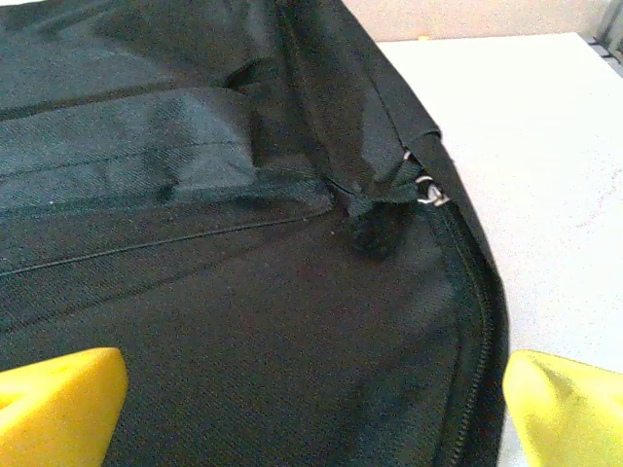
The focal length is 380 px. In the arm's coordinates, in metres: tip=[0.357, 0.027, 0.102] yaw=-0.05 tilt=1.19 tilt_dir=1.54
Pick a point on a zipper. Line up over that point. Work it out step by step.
Zipper: pixel (431, 195)
Spot straight below the gripper: (321, 422)
Error right in the image ≈ 0.050 m
Error up in the image ≈ 0.086 m
Image right, in the arm's axes = (cos(yaw), sin(yaw)) = (cos(-0.05), sin(-0.05)) = (0.999, -0.050)
Image up, in the arm's axes = (-sin(yaw), cos(yaw)) = (0.050, 0.999)
Move = error right × image right + error up × image up = 0.050 × (0.999, -0.050) + 0.086 × (0.050, 0.999) = (0.054, 0.083) m
New position = tip + move = (0.357, 0.027) + (0.054, 0.083) = (0.411, 0.110) m
Distance to move = √(0.054² + 0.083²) = 0.099 m
Lined up already (within 0.02 m)? 0.099 ≥ 0.02, so no
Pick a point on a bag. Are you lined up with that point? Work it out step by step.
Bag: pixel (235, 203)
Spot straight below the gripper: (321, 422)
Error right in the image ≈ -0.040 m
Error up in the image ≈ 0.097 m
Image right, in the arm's axes = (cos(yaw), sin(yaw)) = (cos(-0.05), sin(-0.05)) = (0.999, -0.050)
Image up, in the arm's axes = (-sin(yaw), cos(yaw)) = (0.050, 0.999)
Move = error right × image right + error up × image up = -0.040 × (0.999, -0.050) + 0.097 × (0.050, 0.999) = (-0.035, 0.099) m
New position = tip + move = (0.357, 0.027) + (-0.035, 0.099) = (0.322, 0.126) m
Distance to move = √((-0.035)² + 0.099²) = 0.105 m
Lined up (within 0.02 m)? 0.105 ≥ 0.02, so no
